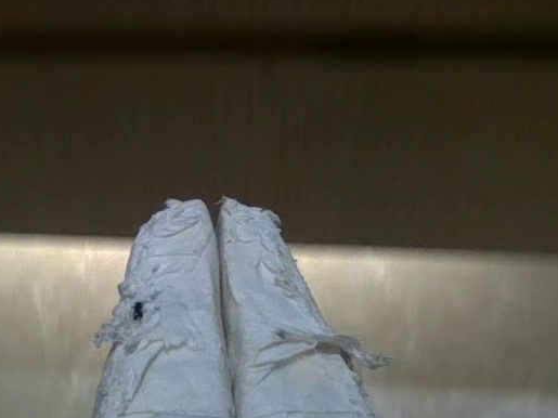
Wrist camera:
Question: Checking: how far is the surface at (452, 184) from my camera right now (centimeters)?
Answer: Roughly 64.3 cm

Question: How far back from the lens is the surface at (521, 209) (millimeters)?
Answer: Roughly 674 mm

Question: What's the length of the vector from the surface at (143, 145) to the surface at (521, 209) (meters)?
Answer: Roughly 0.342 m

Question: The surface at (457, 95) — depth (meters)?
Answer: Roughly 0.549 m

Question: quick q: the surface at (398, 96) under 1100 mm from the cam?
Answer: Yes

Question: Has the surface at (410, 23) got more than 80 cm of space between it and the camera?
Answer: No

